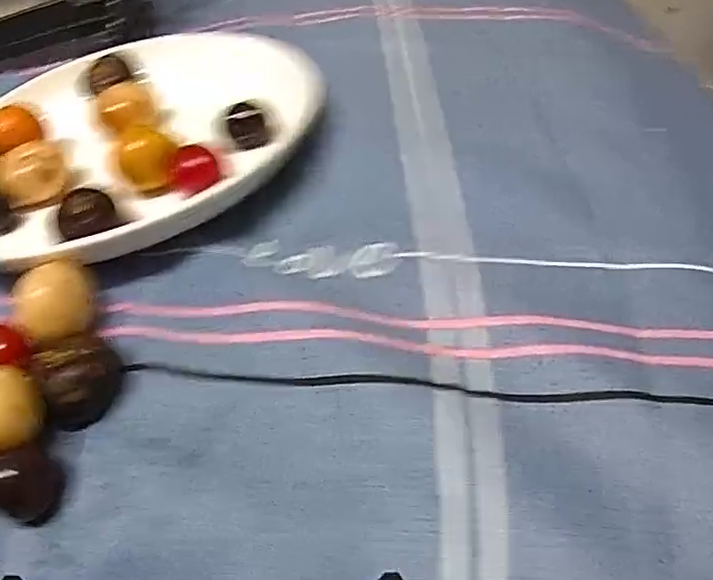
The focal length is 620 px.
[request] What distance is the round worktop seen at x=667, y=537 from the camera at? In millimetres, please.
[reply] 182 millimetres
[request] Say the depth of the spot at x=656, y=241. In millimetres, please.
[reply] 280 millimetres
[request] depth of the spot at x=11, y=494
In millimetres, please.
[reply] 193 millimetres
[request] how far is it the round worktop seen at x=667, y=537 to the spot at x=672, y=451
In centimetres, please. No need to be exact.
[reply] 3 centimetres
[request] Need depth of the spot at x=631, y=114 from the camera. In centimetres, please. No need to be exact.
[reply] 36 centimetres
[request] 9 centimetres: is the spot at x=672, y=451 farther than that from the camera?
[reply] yes
